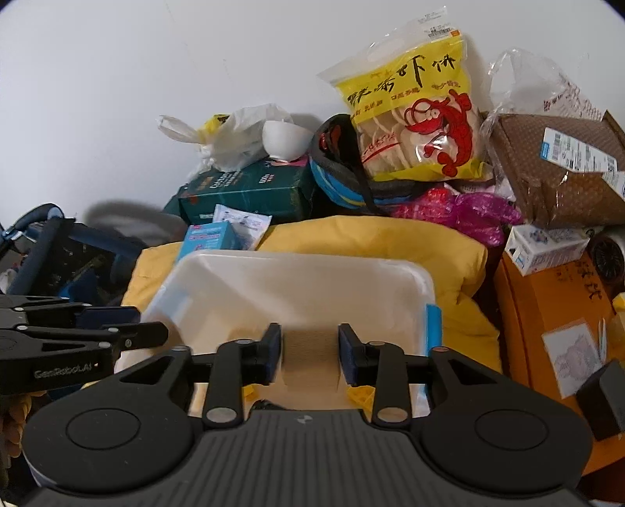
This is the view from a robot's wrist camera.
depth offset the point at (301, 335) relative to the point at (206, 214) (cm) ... -43.6
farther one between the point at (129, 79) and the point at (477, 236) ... point at (129, 79)
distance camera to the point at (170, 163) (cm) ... 72.5
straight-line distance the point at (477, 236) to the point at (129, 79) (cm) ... 84.3
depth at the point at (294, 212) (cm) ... 51.1
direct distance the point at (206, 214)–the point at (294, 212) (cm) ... 19.1
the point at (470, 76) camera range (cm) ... 33.9
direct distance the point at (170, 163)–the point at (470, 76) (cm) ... 75.7
